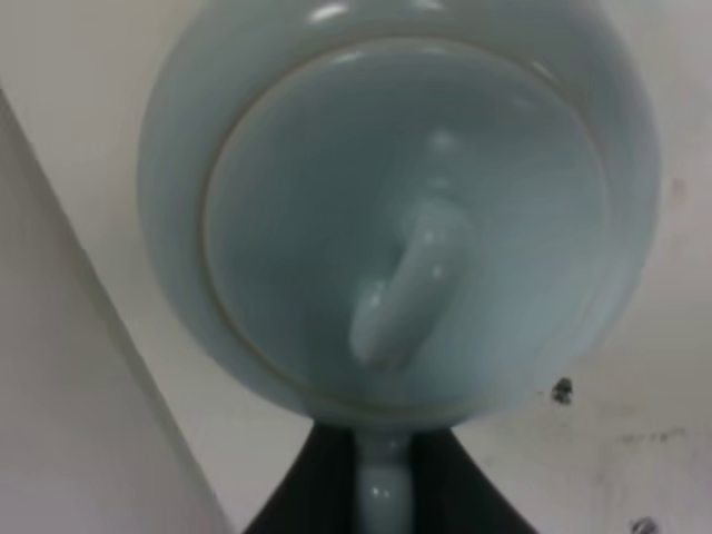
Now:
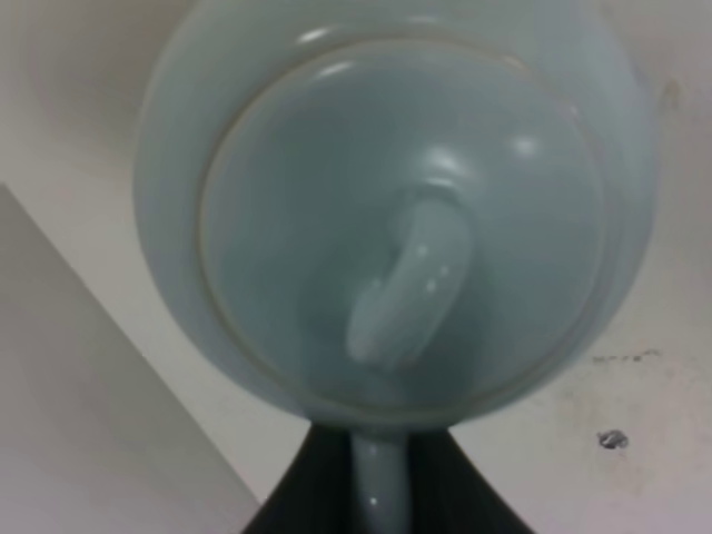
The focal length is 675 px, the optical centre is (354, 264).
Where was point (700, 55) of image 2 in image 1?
[699, 156]
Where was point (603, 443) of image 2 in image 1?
[636, 531]
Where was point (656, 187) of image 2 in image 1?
[671, 266]
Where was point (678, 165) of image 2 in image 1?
[688, 248]
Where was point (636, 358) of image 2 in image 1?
[663, 437]
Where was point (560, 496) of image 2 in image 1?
out of view
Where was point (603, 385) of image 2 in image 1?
[634, 467]
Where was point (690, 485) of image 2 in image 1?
out of view
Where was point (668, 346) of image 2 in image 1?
[691, 424]
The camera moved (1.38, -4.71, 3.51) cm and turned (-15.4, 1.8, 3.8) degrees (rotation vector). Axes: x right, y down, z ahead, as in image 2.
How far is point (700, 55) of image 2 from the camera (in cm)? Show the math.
Same point in image 1: (699, 156)
Lens distortion: small
Without the rotation = (699, 156) rotated by (15.4, -1.8, -3.8) degrees = (687, -65)
Disparity in y = -65 - 55 = -120 px
Pixels from centre = -65 - 264 = -329 px
Depth = (focal length * move down - pixels from centre * move ahead) / disparity = (675 * (-4.71) - (-329) * 3.51) / (-120) = (-3179.25 - (-1154.79)) / (-120) = -2024.46 / (-120) = 16.9 cm
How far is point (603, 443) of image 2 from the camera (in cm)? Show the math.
Same point in image 1: (636, 531)
Lens distortion: small
Without the rotation = (636, 531) rotated by (15.4, -1.8, -3.8) degrees = (605, 319)
Disparity in y = 319 - 443 = -124 px
Pixels from centre = 319 - 264 = 55 px
Depth = (focal length * move down - pixels from centre * move ahead) / disparity = (675 * (-4.71) - 55 * 3.51) / (-124) = (-3179.25 - 193.05) / (-124) = -3372.3 / (-124) = 27.2 cm
